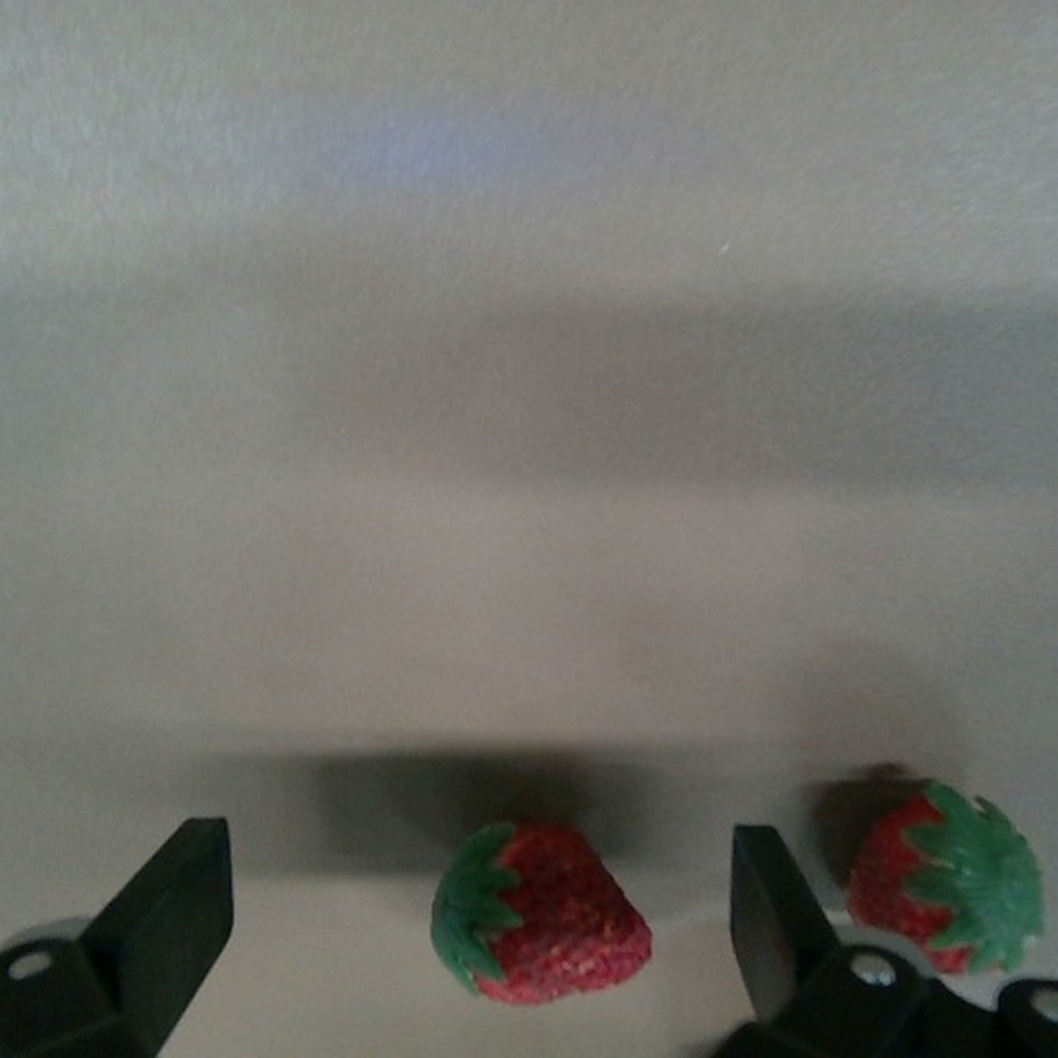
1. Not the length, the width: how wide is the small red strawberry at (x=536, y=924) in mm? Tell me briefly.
Looks like 37 mm.
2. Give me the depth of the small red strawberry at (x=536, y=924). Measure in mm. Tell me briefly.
146 mm or so.
